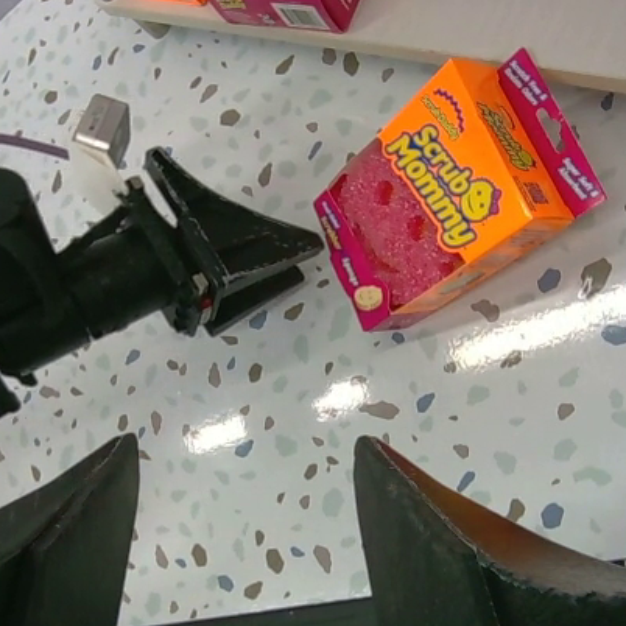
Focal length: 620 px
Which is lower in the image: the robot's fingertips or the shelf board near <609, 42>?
The robot's fingertips.
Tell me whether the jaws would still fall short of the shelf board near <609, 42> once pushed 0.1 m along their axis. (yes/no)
Yes.
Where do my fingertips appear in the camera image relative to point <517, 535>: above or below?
Above.
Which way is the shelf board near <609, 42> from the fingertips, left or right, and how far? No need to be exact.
Right by 7 in.
